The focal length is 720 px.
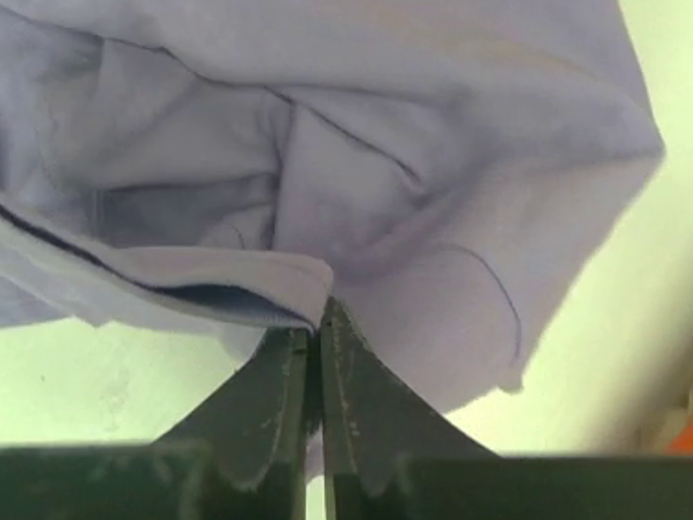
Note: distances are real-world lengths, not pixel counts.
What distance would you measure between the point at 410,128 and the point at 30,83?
0.152 m

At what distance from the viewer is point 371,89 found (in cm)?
27.1

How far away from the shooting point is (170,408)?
297mm

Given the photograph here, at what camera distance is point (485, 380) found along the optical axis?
0.864 ft

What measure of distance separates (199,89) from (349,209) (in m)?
0.075

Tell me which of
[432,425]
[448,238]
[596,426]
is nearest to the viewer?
[432,425]

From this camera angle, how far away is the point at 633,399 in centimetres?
32.5

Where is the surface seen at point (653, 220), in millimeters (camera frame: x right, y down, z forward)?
(139, -18, 328)

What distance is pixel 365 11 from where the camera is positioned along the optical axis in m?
0.268

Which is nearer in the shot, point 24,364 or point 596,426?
point 24,364

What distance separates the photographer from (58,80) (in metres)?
0.278

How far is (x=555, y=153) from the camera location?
27.7 cm

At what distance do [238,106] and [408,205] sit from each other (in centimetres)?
7.7

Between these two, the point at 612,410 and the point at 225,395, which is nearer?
the point at 225,395

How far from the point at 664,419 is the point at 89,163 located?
265 millimetres

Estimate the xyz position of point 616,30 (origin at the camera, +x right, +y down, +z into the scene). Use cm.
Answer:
(10.8, -9.2, 28.6)

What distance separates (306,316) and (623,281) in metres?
0.237

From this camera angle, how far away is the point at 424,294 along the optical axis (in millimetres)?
253

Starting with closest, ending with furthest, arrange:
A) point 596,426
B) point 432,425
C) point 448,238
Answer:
point 432,425, point 448,238, point 596,426

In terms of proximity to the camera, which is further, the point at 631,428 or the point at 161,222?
the point at 631,428

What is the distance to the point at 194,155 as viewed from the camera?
0.277 meters

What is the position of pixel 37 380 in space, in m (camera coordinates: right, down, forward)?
(-0.126, 0.049, 0.289)
